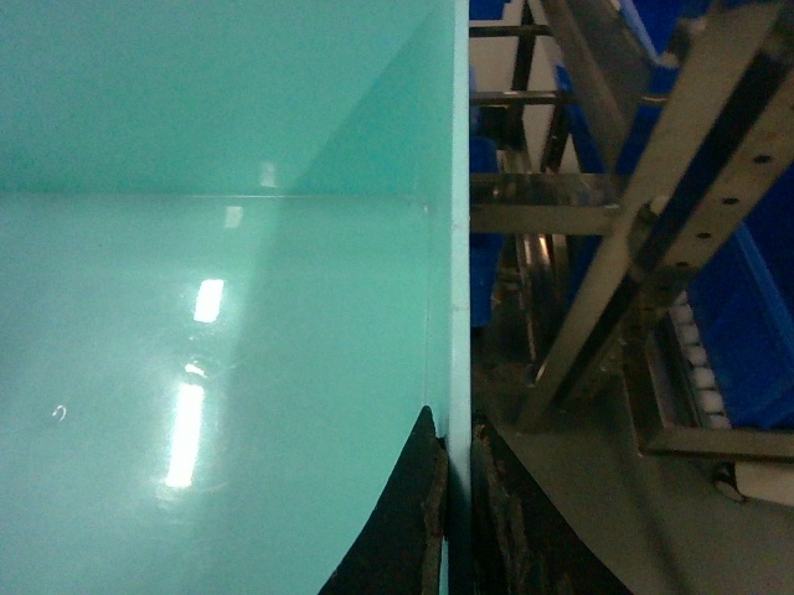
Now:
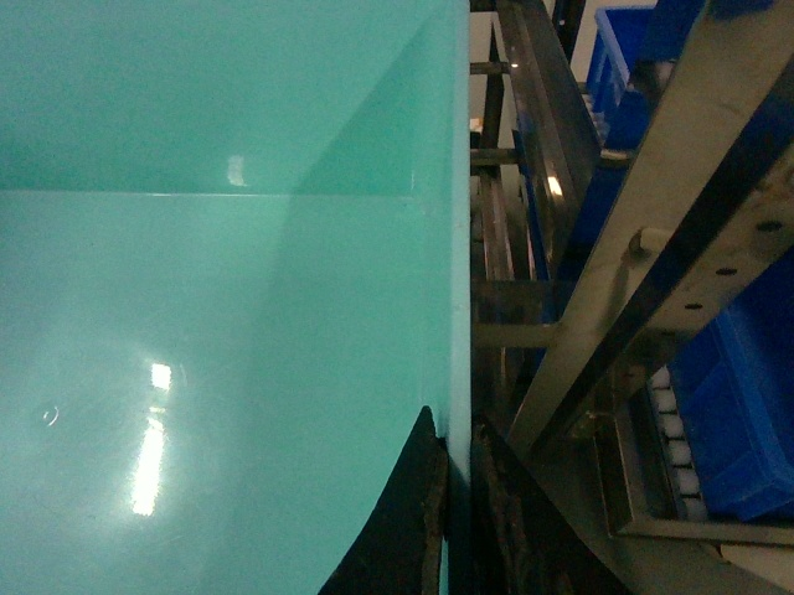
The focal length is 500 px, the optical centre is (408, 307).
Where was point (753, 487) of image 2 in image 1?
[774, 390]
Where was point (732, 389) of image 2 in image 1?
[755, 301]
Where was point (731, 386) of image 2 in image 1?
[754, 298]
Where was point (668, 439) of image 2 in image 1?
[692, 366]
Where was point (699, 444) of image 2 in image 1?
[722, 368]
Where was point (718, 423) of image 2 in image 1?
[742, 339]
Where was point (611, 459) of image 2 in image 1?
[640, 383]
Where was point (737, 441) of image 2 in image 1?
[759, 351]
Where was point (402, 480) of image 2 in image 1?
on the gripper
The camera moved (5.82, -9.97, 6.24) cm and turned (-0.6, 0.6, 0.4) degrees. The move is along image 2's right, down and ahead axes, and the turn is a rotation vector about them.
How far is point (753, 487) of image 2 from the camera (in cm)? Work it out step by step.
Same point in image 1: (774, 390)
Lens distortion: small
Without the rotation = (774, 390) rotated by (0.6, -0.6, -0.4) degrees = (766, 382)
Shift in y = 382 − 487 = -105 px
Pixels from centre = 382 − 307 = 75 px
Depth = (focal length × move down − pixels from centre × move ahead) / shift = (500 × (-9.97) − 75 × 6.24) / (-105) = (-4985 − 468) / (-105) = -5453 / (-105) = 51.9 cm
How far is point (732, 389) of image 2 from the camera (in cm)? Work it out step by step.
Same point in image 1: (755, 301)
Lens distortion: small
Without the rotation = (755, 301) rotated by (0.6, -0.6, -0.4) degrees = (747, 293)
Shift in y = 293 − 389 = -96 px
Pixels from centre = 293 − 307 = -14 px
Depth = (focal length × move down − pixels from centre × move ahead) / shift = (500 × (-9.97) − (-14) × 6.24) / (-96) = (-4985 − (-87.36)) / (-96) = -4897.64 / (-96) = 51.0 cm
